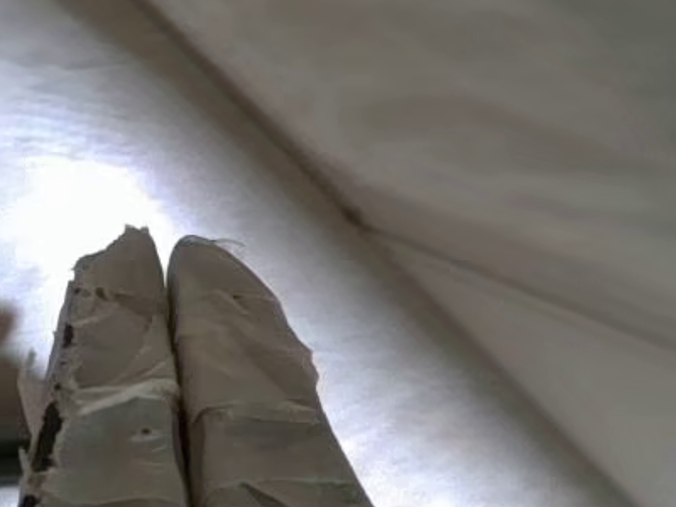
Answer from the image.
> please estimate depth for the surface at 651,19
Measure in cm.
approx. 28.0 cm
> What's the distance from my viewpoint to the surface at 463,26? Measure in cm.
approx. 32.2 cm
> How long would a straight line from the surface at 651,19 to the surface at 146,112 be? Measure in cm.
approx. 44.1 cm
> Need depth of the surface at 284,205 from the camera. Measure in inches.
approx. 28.8 in
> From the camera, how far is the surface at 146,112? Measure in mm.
approx. 678 mm
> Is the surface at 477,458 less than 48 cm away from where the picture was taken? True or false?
false
